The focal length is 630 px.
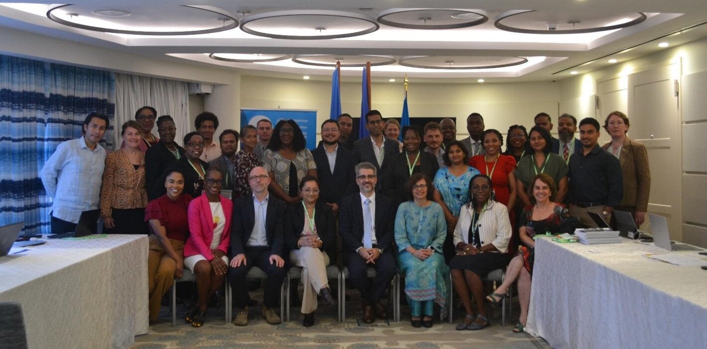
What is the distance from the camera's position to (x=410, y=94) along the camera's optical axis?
11672mm

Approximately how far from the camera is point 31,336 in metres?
3.00

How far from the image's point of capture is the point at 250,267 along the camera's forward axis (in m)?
5.29

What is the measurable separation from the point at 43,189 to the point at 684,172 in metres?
7.60

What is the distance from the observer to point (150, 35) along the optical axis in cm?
702

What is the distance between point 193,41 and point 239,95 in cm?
310

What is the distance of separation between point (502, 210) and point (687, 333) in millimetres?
2702

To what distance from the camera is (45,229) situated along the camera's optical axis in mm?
7695

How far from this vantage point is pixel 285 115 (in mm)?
9648

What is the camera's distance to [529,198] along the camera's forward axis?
18.2 ft

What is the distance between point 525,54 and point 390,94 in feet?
13.5

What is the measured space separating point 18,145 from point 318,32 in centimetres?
368

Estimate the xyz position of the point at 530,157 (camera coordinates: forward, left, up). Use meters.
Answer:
(5.67, -1.59, 0.15)

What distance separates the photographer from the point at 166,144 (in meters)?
6.11

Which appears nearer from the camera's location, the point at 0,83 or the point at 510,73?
the point at 0,83

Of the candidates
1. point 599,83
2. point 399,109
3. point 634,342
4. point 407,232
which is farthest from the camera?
point 399,109

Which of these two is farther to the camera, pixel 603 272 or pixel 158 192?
pixel 158 192

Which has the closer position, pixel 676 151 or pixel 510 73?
pixel 676 151

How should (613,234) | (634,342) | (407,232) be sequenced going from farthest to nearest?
(407,232) → (613,234) → (634,342)

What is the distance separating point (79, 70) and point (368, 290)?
16.9 feet

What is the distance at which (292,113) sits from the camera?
964 centimetres

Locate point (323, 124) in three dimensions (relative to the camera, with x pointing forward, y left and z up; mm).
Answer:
(6074, 289, 475)

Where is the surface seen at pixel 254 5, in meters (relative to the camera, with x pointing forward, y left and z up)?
(5.18, 0.81, 1.38)
